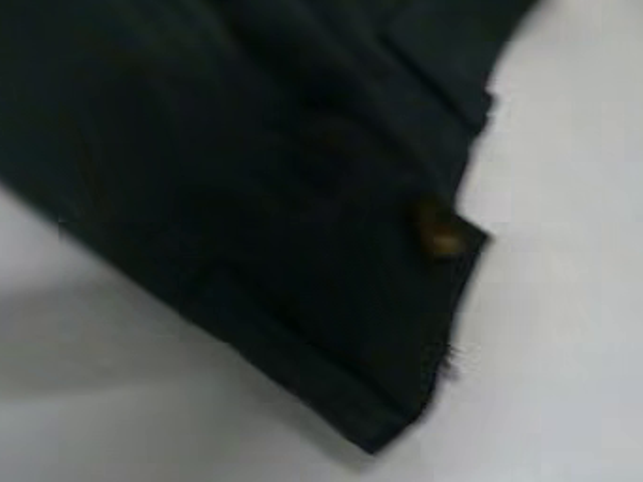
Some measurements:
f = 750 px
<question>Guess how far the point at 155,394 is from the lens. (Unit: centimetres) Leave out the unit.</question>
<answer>26.4</answer>
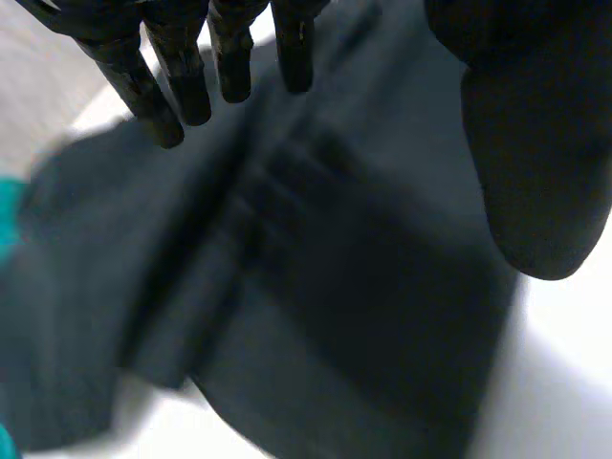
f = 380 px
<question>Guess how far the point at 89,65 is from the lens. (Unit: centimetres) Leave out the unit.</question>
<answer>64.8</answer>
